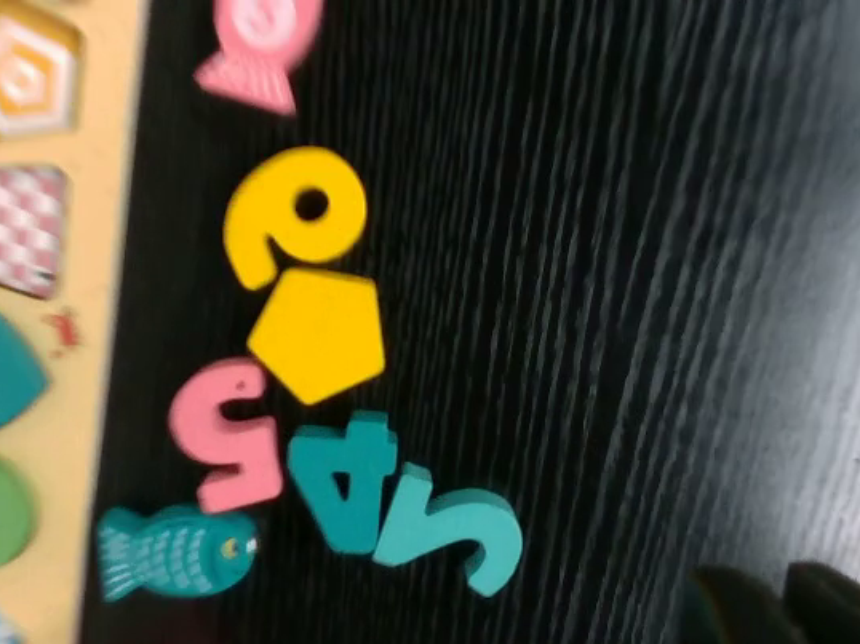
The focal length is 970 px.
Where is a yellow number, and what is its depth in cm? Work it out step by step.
Location: (261, 214)
Edges: (224, 238), (360, 185)
Span in pixels = √((360 − 224)² + (238 − 185)²) = 146 px
Actual span ≈ 3.6 cm
Depth = focal length × actual span / span in pixels = 970 × 3.6 / 146 = 23.9 cm
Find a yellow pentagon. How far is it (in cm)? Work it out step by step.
Location: (315, 334)
Edges: (247, 342), (379, 326)
Span in pixels = √((379 − 247)² + (342 − 326)²) = 133 px
Actual span ≈ 3.3 cm
Depth = focal length × actual span / span in pixels = 970 × 3.3 / 133 = 24.1 cm
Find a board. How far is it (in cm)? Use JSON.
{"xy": [56, 296], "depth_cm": 24.7}
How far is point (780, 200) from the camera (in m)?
0.236
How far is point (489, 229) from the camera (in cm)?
23.9
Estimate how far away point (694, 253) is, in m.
0.239
